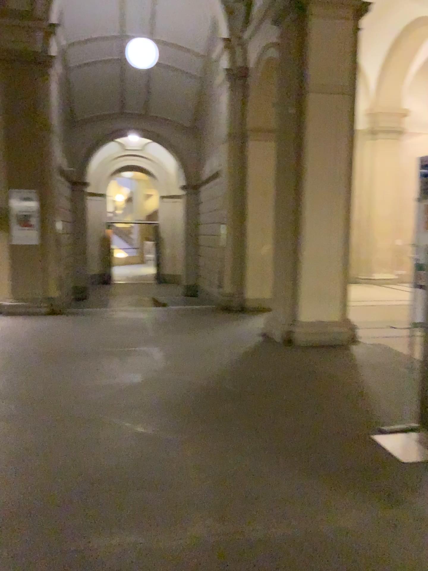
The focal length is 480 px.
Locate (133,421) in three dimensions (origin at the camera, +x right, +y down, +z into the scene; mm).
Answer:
(-585, 1049, 3506)

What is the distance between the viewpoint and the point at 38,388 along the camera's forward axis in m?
4.20

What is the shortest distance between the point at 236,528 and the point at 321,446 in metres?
1.08

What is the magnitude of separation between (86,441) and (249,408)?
131cm

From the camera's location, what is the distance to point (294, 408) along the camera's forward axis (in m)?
3.82

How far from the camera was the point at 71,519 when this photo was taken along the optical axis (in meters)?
2.32

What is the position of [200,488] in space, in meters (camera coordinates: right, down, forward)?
(-0.07, 1.15, 2.61)

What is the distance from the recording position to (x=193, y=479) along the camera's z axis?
2705mm

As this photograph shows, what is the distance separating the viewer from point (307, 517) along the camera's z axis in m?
2.37

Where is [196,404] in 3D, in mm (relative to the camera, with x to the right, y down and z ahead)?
(-139, 1021, 3904)

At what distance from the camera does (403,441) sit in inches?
120

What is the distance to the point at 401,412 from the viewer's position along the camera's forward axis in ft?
12.4

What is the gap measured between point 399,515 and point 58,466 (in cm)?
191

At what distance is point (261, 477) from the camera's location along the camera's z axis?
2742 millimetres

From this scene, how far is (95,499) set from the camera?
2.49m
